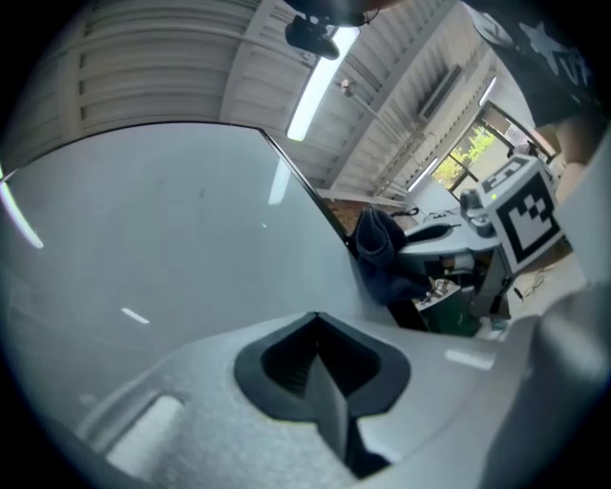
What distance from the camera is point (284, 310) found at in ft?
0.404

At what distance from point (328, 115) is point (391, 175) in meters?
2.129

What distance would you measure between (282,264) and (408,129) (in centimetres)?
345.1

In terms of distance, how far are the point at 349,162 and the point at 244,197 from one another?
2.230 meters

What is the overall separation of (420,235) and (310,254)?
5.49 inches

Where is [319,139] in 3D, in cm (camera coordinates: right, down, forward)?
(9.7, -133.7, 161.8)

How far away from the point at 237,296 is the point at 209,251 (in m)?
0.048

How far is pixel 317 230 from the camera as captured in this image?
19.2cm

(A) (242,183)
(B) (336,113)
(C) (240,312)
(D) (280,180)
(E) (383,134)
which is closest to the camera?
(C) (240,312)

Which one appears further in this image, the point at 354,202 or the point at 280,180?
the point at 354,202

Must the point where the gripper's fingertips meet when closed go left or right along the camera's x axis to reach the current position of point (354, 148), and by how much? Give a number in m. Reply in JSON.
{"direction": "right", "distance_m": 0.597}

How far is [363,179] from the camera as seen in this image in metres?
2.738

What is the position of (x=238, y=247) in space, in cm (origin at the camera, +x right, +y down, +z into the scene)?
(-7.2, 0.4, 13.2)

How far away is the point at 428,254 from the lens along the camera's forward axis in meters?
0.113

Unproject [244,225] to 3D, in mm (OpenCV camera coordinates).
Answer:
(-73, -19, 148)

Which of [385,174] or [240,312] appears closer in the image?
[240,312]

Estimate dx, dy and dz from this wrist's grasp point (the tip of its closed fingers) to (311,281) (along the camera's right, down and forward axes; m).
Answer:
(-0.008, -0.014, 0.037)

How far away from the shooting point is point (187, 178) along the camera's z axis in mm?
146

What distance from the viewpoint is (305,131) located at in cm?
107.6

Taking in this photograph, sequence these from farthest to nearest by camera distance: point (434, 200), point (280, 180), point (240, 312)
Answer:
point (434, 200)
point (280, 180)
point (240, 312)

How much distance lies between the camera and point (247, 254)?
134 millimetres

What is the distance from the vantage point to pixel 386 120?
1708 mm

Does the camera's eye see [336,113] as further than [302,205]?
Yes

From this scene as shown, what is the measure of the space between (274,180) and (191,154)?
15.2 centimetres

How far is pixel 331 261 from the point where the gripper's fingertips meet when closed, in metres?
0.072

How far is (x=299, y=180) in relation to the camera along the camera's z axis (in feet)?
0.814
